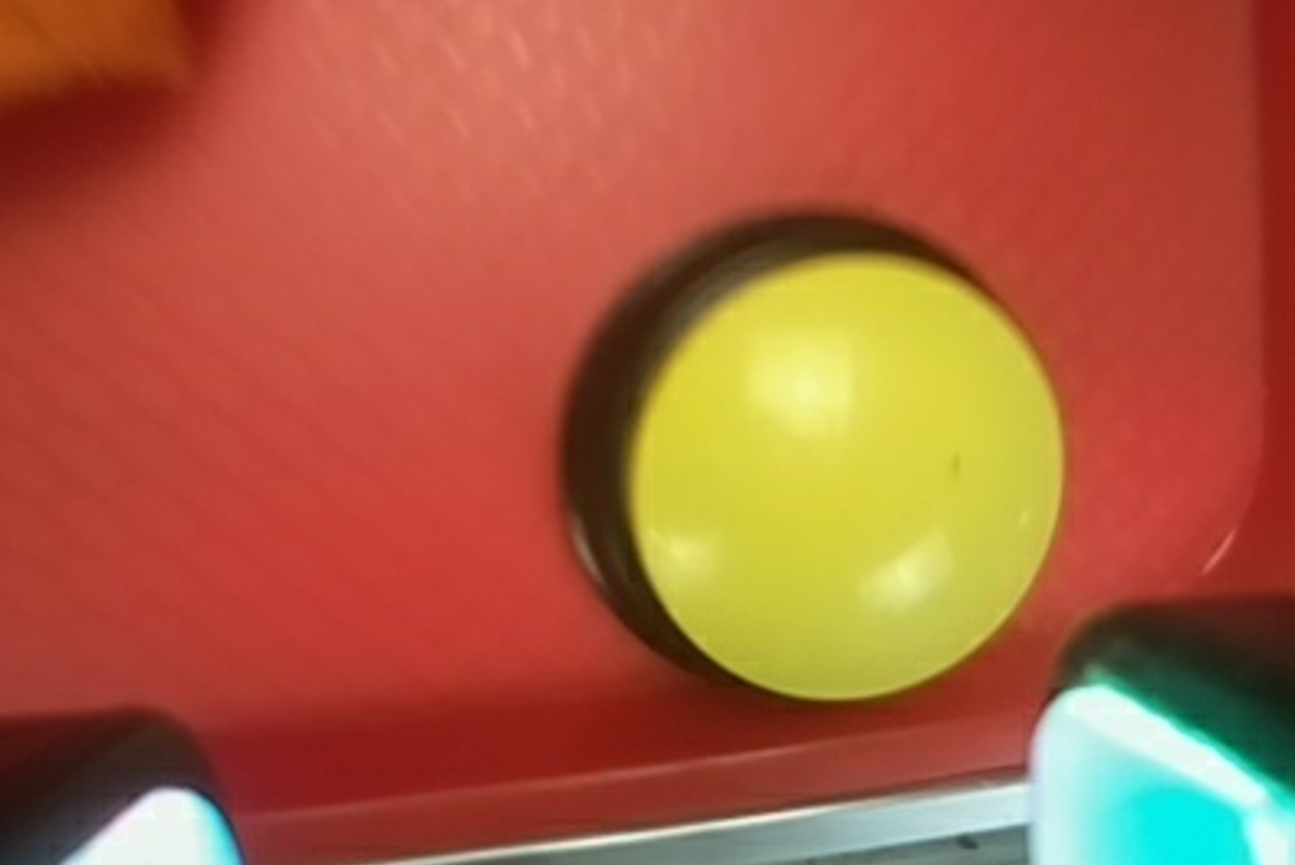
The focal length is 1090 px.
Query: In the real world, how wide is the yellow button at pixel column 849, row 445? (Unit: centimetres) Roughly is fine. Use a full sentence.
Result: From the image, the width of the yellow button at pixel column 849, row 445 is estimated at 7 centimeters.
